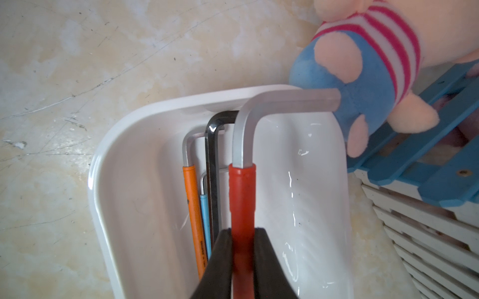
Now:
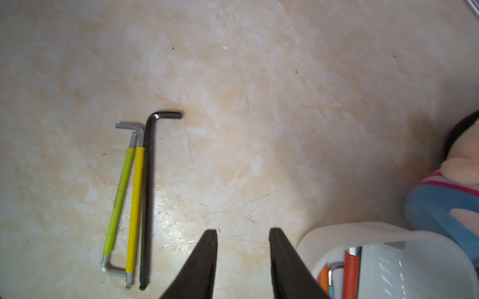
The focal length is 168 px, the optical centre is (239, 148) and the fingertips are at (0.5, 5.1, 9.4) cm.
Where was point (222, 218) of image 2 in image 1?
[27, 125]
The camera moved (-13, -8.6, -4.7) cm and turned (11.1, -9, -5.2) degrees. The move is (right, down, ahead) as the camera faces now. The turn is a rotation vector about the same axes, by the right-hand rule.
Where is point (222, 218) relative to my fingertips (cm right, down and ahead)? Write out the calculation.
Match in image 1: (27, 125)
Lens distortion: small
With the camera's turn undone = (27, 125) rotated by (-11.1, 9, 5.2) degrees = (88, 144)
Disparity in x = 88 − 222 = -134 px
Pixels from centre = 88 − 239 = -151 px
Depth = (focal length × move right − pixels from centre × move ahead) / disparity = (168 × (-13) − (-151) × (-4.7)) / (-134) = (-2184 − 709.7) / (-134) = -2893.7 / (-134) = 21.6 cm
Right of the camera ≈ -2.1 cm
Down from the camera ≈ 8.5 cm
Offset = (right, down, depth) − fingertips = (-2.1, 8.5, 21.6) − (0.5, 5.1, 9.4) = (-2.6, 3.4, 12.2) cm
Would the fingertips close on that exact spot? no
